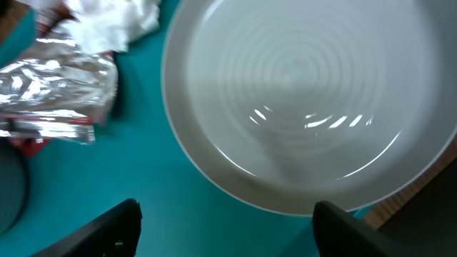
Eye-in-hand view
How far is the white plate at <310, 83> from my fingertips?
Looks like 0.117 m.
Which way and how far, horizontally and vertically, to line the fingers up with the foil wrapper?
That's 0.128 m left and 0.030 m up.
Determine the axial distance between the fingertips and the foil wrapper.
0.102 m forward.
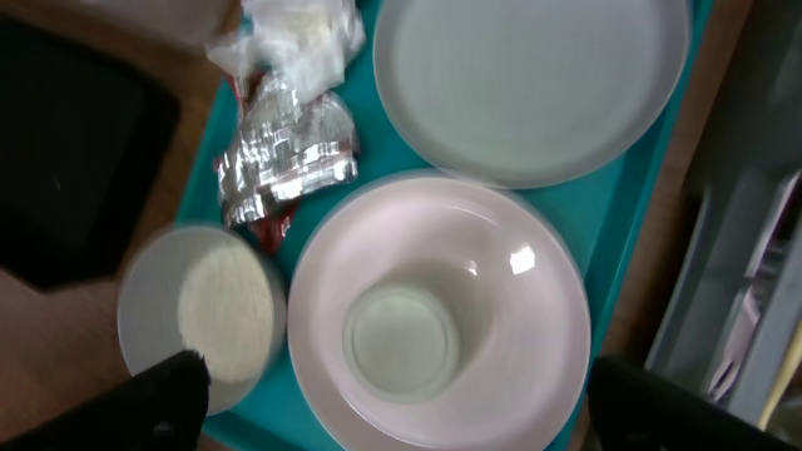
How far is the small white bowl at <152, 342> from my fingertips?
Looks like 0.267 m.
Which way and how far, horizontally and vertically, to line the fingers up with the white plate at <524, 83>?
That's 0.081 m right and 0.045 m up.
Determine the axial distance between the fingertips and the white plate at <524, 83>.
0.207 m forward.
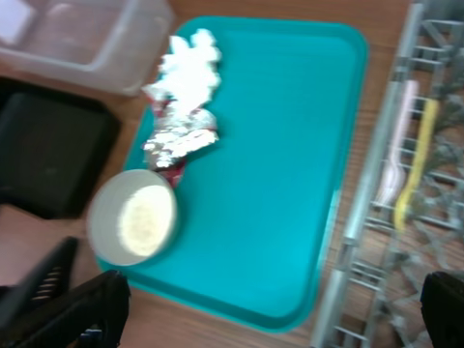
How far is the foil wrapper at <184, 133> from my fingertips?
Looks like 0.363 m.
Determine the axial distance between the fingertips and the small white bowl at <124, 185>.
0.304 m forward.
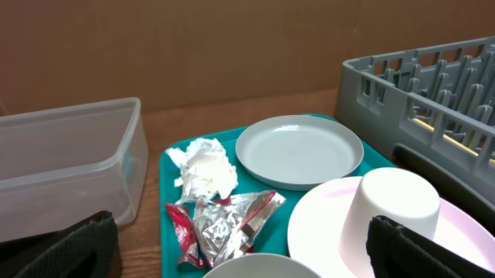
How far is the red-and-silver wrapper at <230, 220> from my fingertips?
Looks like 0.188 m.
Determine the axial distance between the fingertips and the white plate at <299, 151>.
0.293 m forward.
